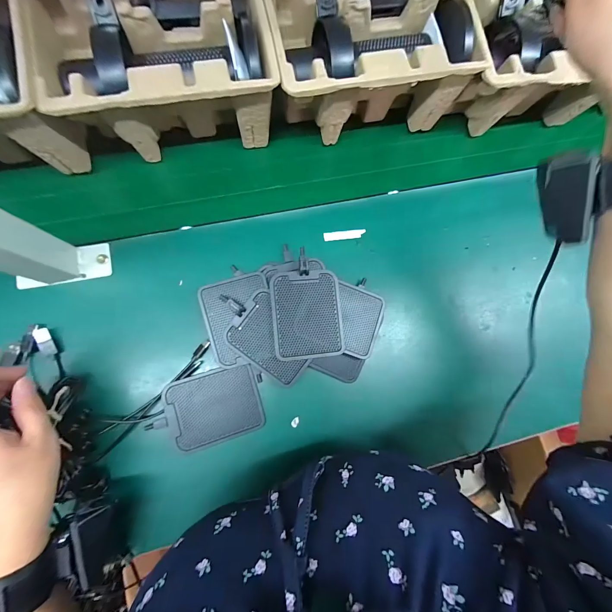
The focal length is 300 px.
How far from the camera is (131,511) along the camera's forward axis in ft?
1.07

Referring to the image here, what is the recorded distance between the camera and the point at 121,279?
0.44 m

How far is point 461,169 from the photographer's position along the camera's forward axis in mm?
473

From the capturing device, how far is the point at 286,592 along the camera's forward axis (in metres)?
0.16

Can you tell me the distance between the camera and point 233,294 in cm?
33.6

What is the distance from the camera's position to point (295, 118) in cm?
39.2

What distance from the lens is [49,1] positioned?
0.29 metres

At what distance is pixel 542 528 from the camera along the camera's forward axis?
0.580 feet

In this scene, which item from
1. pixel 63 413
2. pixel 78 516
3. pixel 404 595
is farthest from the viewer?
pixel 63 413

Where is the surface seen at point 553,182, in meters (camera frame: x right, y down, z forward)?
(0.192, -0.096, 0.229)

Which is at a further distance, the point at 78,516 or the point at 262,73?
the point at 262,73

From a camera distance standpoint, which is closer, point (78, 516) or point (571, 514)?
point (571, 514)

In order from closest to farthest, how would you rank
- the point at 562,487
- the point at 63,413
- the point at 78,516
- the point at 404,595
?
the point at 404,595, the point at 562,487, the point at 78,516, the point at 63,413

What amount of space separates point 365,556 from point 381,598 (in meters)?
0.02

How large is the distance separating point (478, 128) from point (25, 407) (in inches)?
23.89

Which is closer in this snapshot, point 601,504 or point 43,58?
point 601,504

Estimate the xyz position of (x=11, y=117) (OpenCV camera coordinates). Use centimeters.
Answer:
(-25.4, -16.2, 25.5)

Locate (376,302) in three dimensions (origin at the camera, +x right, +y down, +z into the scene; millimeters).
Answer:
(85, -4, 360)

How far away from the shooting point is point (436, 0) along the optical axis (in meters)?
0.33

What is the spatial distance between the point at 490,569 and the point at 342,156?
0.49 meters

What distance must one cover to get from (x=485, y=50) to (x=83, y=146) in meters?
0.47

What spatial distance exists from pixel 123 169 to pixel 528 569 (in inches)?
20.88

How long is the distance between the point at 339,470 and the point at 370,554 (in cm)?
5.7
